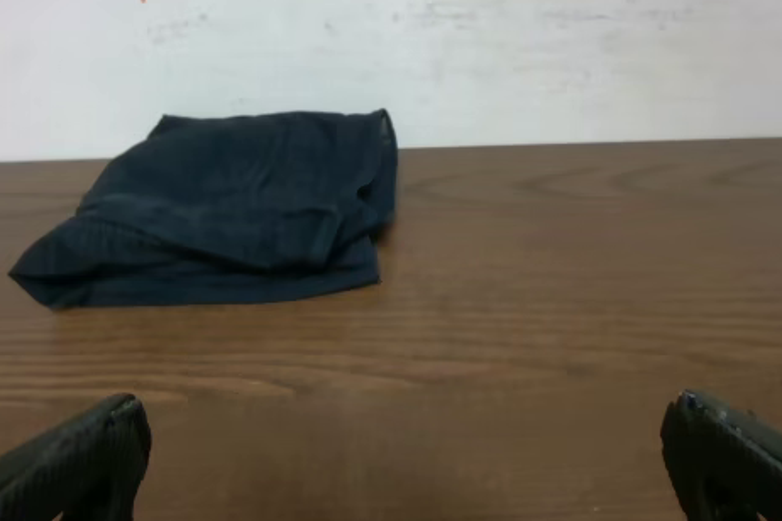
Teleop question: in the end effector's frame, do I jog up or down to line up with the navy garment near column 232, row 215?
Move the gripper down.
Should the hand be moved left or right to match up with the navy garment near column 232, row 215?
Going by the photo, left.
